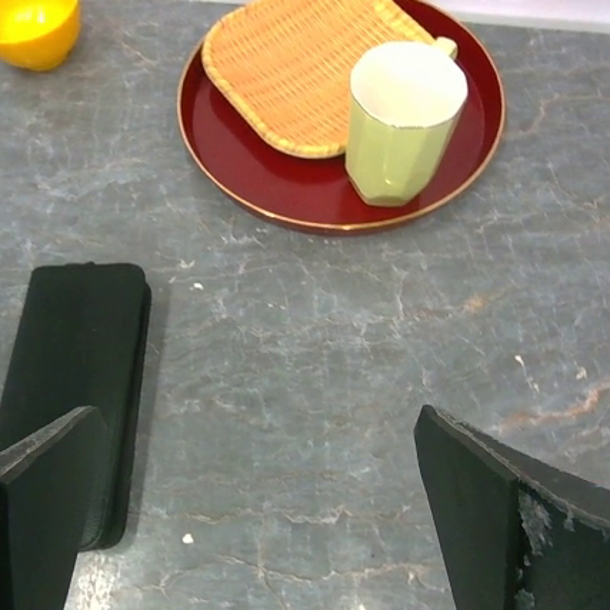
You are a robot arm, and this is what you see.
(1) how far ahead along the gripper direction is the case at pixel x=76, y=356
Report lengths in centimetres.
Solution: 19.6 centimetres
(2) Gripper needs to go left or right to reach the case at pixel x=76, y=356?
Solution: Left
